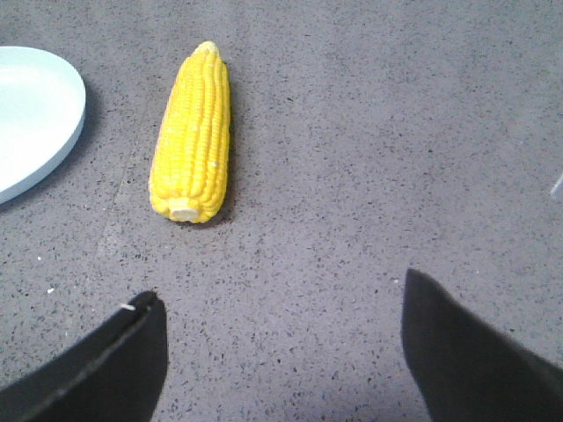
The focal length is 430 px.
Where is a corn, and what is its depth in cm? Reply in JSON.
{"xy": [188, 170], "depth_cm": 28.0}
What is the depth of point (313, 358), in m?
0.252
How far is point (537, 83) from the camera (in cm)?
39.0
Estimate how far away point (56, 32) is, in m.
0.444
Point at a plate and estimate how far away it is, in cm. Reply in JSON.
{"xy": [41, 87], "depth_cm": 38.8}
